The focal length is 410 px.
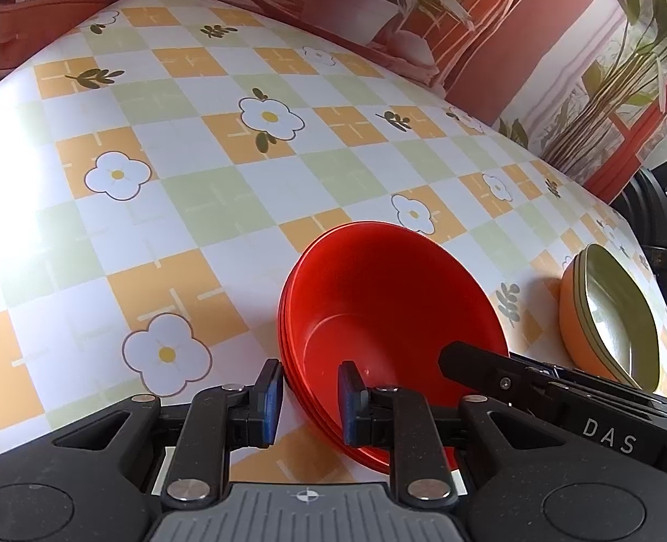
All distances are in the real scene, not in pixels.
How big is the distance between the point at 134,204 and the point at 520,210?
1.287ft

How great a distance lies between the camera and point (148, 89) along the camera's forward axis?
0.911 ft

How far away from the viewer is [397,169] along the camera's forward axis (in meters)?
0.356

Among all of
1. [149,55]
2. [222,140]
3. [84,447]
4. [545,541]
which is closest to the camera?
[545,541]

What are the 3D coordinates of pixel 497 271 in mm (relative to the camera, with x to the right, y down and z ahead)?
(144, 0, 339)

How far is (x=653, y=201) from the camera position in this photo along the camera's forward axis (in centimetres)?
76.6

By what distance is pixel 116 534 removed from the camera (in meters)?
0.044

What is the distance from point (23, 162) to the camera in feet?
0.639

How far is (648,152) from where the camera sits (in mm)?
693

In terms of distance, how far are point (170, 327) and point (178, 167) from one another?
0.113 metres

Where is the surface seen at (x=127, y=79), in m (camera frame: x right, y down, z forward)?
(-0.164, -0.155, 0.274)

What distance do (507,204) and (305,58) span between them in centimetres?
27.7

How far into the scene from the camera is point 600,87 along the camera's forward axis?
1.965 ft

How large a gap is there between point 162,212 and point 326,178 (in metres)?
0.130

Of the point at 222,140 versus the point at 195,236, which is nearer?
the point at 195,236

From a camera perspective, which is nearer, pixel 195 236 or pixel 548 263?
pixel 195 236

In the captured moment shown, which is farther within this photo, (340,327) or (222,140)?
(222,140)

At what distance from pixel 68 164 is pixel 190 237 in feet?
0.316

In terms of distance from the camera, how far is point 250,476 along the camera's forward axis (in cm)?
16.4

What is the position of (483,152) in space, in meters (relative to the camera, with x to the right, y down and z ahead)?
(0.189, -0.148, 0.474)

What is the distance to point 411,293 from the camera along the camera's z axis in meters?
0.216

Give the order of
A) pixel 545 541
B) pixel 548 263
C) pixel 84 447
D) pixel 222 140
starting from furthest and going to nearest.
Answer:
pixel 548 263 → pixel 222 140 → pixel 84 447 → pixel 545 541

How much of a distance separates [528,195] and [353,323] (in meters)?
0.364
